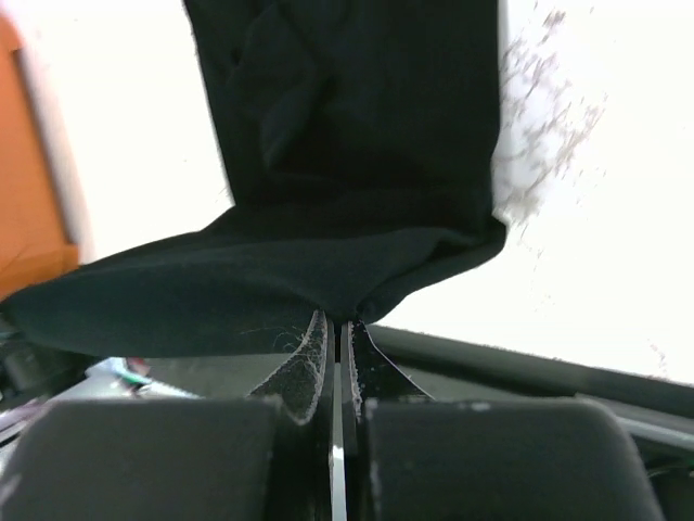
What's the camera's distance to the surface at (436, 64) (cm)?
around 28.0 centimeters
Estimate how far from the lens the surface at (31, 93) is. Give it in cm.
around 50.8 centimeters
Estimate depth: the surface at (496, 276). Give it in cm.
around 31.6 centimeters
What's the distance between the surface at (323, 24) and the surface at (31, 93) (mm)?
around 417 millimeters
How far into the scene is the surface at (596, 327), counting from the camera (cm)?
around 29.4 centimeters
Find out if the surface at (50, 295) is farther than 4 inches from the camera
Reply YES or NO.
YES
